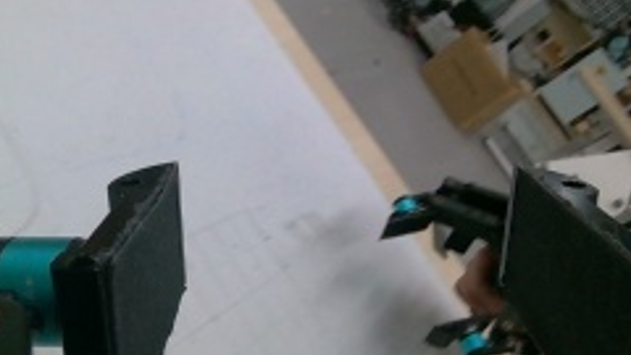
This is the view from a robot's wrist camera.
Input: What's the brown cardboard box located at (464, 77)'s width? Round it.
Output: 13 inches
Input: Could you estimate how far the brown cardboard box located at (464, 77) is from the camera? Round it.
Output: 122 inches
